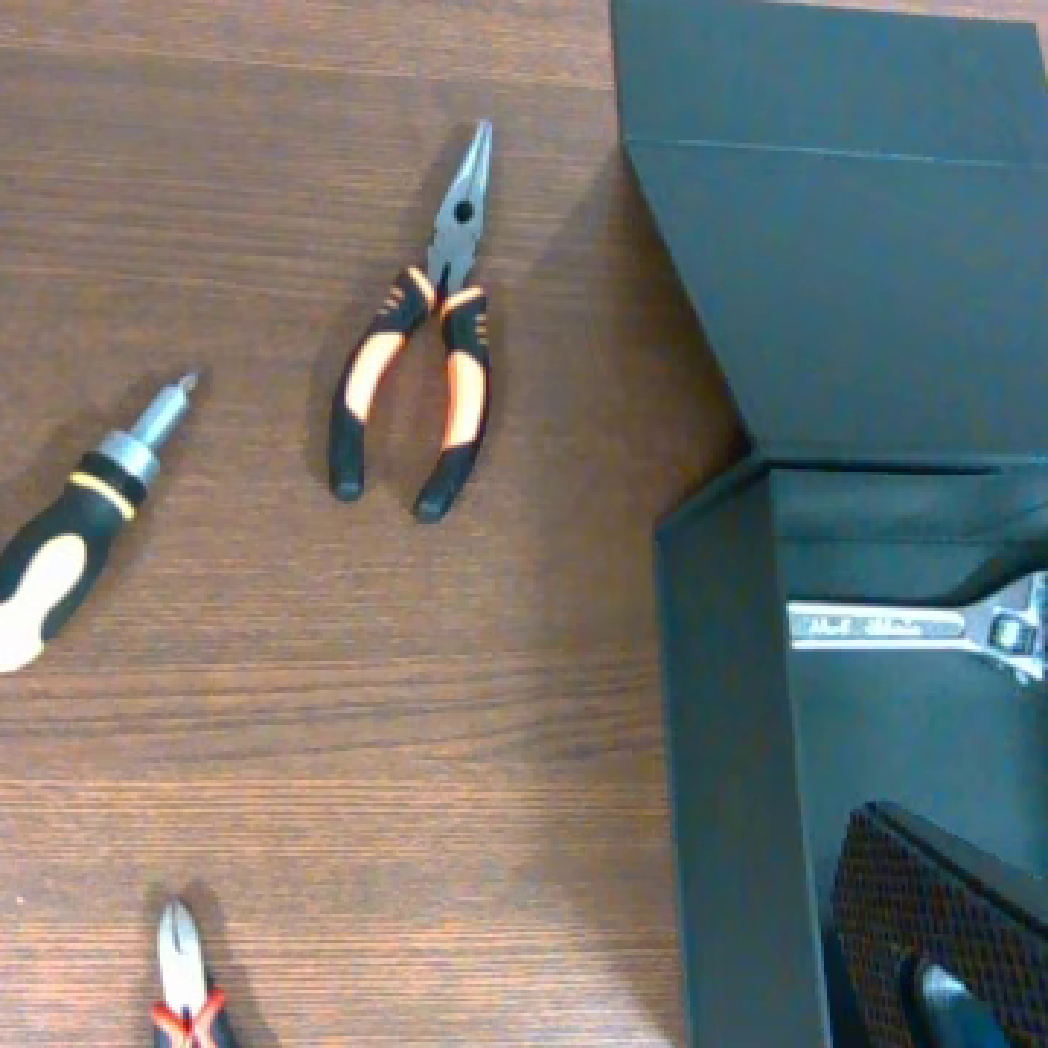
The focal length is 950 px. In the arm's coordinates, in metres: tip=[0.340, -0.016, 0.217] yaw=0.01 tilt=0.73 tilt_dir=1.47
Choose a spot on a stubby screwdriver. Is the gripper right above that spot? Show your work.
Stubby screwdriver: pixel (65, 540)
Going straight down, the gripper lands at: (326, 811)
Error right in the image ≈ -0.085 m
Error up in the image ≈ 0.082 m
Image right, in the arm's axes = (cos(yaw), sin(yaw)) = (cos(0.01), sin(0.01)) = (1.000, 0.010)
Image up, in the arm's axes = (-sin(yaw), cos(yaw)) = (-0.010, 1.000)
Move = error right * image right + error up * image up = -0.085 * (1.000, 0.010) + 0.082 * (-0.010, 1.000) = (-0.086, 0.081) m
Target = tip + move = (0.340, -0.016) + (-0.086, 0.081) = (0.254, 0.065) m
Distance to move = sqrt((-0.086)^2 + 0.081^2) = 0.118 m
Lined up (within 0.02 m)? 0.118 >= 0.02, so no
